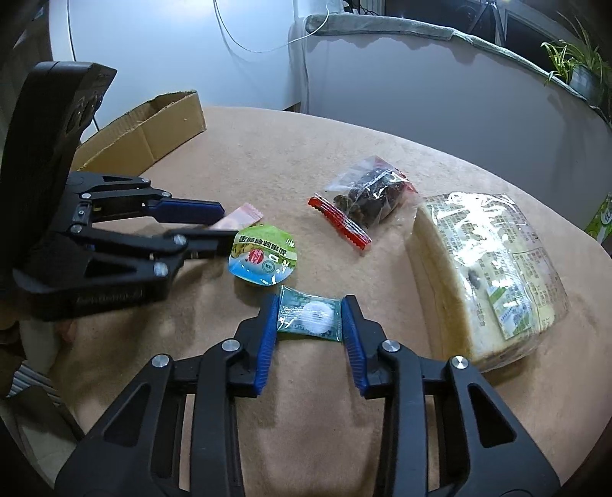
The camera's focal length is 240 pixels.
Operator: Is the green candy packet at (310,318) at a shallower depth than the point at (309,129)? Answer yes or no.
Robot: Yes.
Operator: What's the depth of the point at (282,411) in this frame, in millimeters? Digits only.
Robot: 91
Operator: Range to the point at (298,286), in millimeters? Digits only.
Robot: 137
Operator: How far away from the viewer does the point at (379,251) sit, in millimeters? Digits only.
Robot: 150
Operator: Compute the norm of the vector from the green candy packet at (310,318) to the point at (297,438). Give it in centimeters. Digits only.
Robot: 6.4
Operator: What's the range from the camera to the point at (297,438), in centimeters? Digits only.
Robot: 8.2
